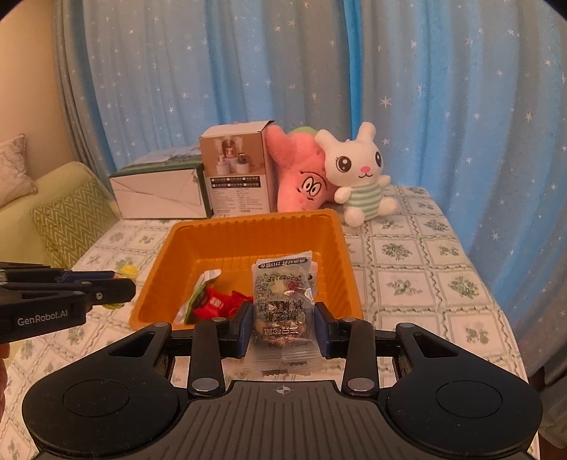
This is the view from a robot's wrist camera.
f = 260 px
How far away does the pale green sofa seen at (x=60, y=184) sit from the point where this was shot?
Roughly 96.9 centimeters.

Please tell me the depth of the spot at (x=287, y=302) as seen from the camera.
Roughly 14.3 centimeters.

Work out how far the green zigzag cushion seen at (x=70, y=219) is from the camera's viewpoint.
Roughly 94.5 centimeters.

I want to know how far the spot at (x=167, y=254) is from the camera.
Roughly 37.8 centimeters.

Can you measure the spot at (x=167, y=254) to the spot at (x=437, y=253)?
Roughly 44.9 centimeters.

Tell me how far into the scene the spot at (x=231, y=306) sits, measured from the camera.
Roughly 33.9 centimeters.

